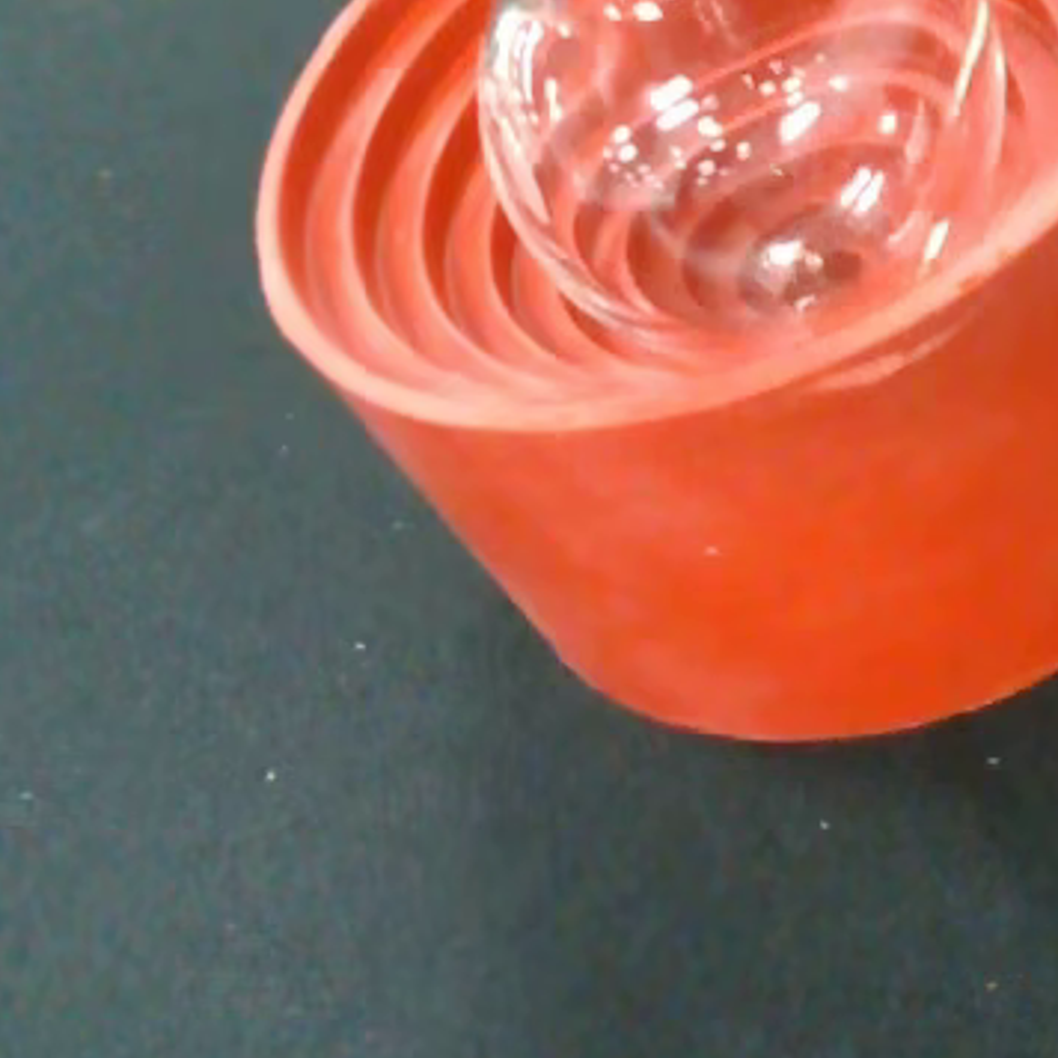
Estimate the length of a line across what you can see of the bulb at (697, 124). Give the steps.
Actual size ≈ 4.8 cm
Edges: (479, 124), (1003, 124)
Size in the image = 1003 - 479 = 524 px
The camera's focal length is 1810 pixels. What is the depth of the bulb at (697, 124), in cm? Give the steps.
Depth = focal length · actual size / size in the image = 1810 · 4.8 / 524 = 16.6 cm
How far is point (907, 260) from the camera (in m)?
0.16
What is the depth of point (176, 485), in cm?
23.6
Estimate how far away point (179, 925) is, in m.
0.19
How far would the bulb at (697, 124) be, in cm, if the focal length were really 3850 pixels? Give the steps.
Depth = focal length · actual size / size in the image = 3850 · 4.8 / 524 = 35.3 cm
